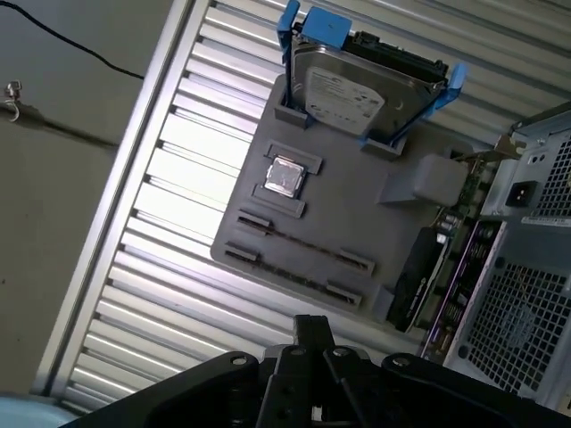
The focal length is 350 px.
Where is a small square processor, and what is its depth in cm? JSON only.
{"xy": [284, 176], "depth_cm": 35.1}
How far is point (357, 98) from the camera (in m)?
0.27
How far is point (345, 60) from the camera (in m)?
0.22
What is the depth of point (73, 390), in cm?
38.1
